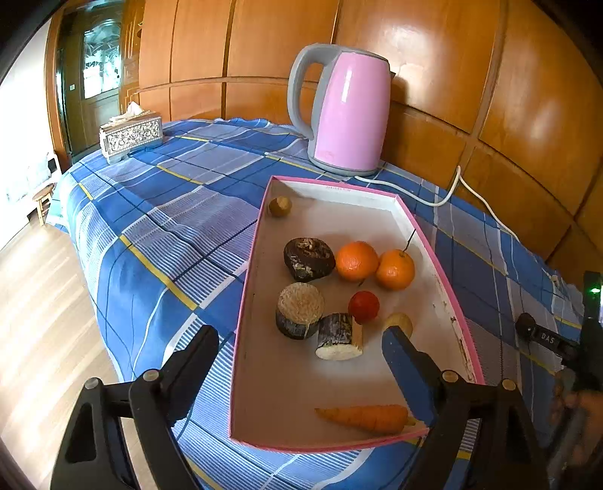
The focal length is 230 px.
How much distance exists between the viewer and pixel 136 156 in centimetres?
42.6

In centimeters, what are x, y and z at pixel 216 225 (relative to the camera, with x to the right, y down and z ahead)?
(-9.7, -4.4, 25.8)

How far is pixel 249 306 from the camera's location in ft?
0.58

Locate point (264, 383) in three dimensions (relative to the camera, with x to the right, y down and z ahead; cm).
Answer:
(-2.5, 8.4, 14.5)

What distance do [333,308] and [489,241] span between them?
0.39 metres

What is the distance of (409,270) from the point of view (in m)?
0.20

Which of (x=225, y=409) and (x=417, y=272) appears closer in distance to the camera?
(x=225, y=409)

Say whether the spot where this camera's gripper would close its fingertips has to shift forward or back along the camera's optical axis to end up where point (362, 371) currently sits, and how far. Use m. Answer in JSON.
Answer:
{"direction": "forward", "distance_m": 0.028}

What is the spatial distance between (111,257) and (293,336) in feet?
0.77

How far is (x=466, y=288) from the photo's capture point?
0.808 feet

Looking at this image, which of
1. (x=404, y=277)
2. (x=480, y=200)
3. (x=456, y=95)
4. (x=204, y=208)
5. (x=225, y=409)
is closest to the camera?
(x=225, y=409)

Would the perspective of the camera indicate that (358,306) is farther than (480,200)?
No

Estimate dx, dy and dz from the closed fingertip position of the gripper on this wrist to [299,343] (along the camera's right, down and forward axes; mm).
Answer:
(0, 28, 40)

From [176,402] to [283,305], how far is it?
0.351 ft

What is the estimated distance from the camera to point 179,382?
0.218 ft

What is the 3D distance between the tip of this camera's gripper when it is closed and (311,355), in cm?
4.9

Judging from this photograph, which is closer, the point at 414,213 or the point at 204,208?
the point at 204,208

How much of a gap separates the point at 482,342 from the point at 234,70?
910 millimetres

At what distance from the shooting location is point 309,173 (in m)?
0.39

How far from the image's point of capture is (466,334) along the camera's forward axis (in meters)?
0.16

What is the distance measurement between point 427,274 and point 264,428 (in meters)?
0.22

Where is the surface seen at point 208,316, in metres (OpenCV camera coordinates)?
(-0.075, 0.044, 0.177)

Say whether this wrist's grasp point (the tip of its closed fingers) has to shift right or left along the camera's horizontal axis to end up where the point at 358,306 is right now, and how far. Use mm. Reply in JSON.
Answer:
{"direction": "right", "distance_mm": 47}

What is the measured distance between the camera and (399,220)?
11.83 inches

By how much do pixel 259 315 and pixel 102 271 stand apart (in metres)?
0.22

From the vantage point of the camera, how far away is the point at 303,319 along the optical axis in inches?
6.17

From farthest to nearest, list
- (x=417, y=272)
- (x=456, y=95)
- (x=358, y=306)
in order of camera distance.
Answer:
(x=456, y=95)
(x=417, y=272)
(x=358, y=306)
